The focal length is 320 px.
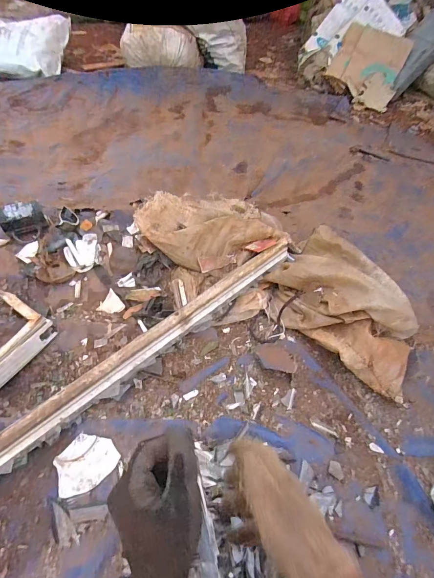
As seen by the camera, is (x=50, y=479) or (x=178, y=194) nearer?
(x=50, y=479)

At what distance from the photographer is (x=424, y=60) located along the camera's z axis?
1.539 meters

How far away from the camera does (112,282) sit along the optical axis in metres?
0.753

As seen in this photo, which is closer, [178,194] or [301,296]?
[301,296]

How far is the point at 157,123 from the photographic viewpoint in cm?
131.5

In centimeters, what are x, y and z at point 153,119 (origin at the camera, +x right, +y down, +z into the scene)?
(-26.3, -70.7, 134.5)

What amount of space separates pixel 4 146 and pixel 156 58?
0.757m

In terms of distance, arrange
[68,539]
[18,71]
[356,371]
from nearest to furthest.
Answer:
[68,539]
[356,371]
[18,71]

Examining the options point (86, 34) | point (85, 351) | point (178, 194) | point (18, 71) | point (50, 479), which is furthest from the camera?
point (86, 34)

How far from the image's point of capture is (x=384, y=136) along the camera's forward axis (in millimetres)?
1331

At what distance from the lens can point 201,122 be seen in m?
1.328

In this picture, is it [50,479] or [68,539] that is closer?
[68,539]

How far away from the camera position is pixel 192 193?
1003mm

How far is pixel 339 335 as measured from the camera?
633mm

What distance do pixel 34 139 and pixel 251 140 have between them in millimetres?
818

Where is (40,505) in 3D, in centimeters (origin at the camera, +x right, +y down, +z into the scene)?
(-26.4, 32.5, 48.3)

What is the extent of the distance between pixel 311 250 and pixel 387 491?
501 millimetres

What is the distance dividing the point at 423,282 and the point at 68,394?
32.37 inches

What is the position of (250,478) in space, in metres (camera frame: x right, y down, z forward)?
(0.033, 0.187, 0.319)

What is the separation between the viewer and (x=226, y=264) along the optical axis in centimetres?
78.2

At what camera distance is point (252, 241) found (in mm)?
790

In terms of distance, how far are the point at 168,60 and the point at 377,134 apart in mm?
962

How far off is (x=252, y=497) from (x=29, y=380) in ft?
1.636
